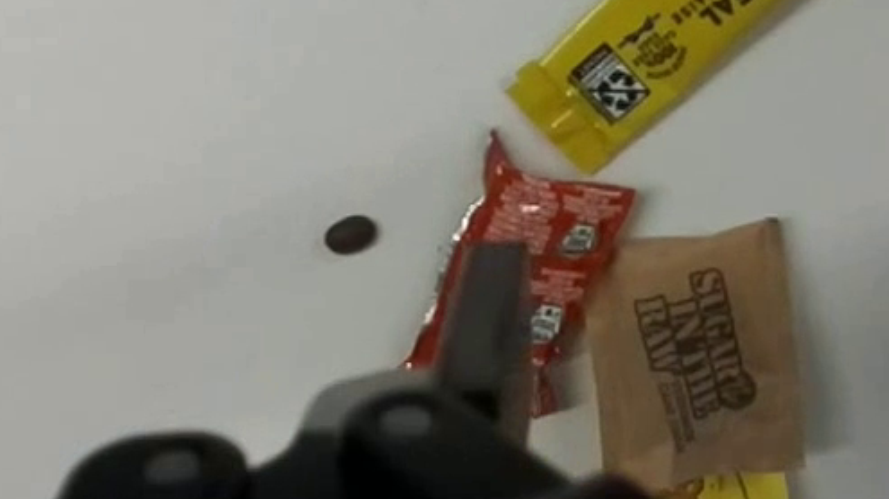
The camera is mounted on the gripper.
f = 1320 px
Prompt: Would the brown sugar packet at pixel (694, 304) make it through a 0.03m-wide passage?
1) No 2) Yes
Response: 1

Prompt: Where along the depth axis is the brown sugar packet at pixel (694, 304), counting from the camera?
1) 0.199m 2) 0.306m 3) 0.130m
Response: 2

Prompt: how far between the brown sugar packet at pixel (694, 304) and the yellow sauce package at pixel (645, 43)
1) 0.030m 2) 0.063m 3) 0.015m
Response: 2

